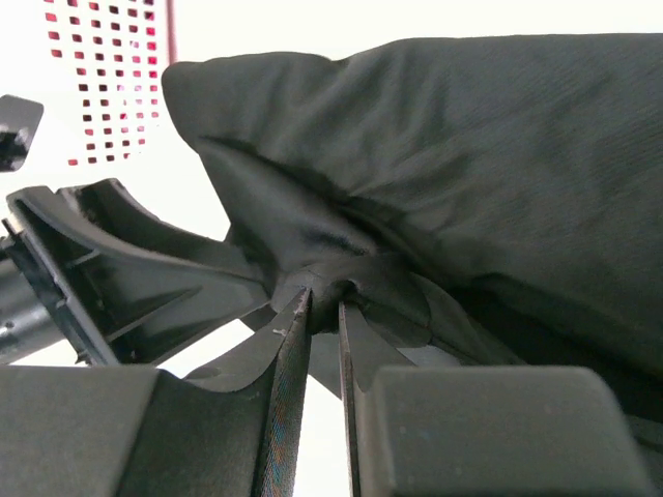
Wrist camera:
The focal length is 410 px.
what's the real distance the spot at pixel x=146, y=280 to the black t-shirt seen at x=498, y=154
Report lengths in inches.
6.7in
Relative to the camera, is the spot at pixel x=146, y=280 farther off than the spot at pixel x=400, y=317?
yes
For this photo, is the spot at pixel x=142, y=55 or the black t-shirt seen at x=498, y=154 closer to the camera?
the black t-shirt seen at x=498, y=154
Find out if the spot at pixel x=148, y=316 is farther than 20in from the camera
no
